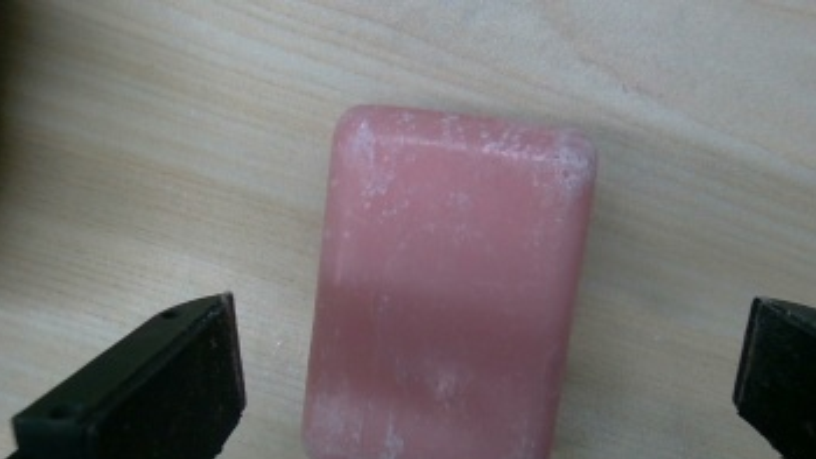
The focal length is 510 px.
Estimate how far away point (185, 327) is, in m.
0.077
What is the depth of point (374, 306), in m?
0.101
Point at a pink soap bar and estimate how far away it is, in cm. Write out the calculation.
Location: (462, 192)
Edges: (320, 283), (570, 318)
Span in the image = √((570 - 320)² + (318 - 283)²) = 252 px
Physical span ≈ 5.0 cm
Distance from the camera = focal length × physical span / span in the image = 510 × 5.0 / 252 = 10.1 cm
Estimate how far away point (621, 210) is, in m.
0.124
